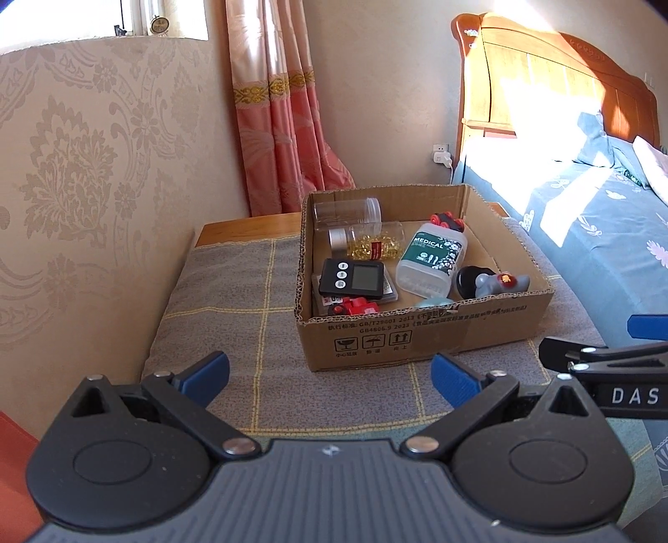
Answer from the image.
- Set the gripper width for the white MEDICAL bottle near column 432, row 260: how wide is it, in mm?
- 63 mm
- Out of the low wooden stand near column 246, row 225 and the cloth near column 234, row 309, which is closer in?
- the cloth
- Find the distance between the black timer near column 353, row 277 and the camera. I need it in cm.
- 34.2 cm
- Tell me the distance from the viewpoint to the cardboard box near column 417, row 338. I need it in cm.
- 27.2 cm
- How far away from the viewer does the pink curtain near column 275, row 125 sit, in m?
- 0.804 m
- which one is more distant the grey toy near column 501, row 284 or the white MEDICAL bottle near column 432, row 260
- the white MEDICAL bottle
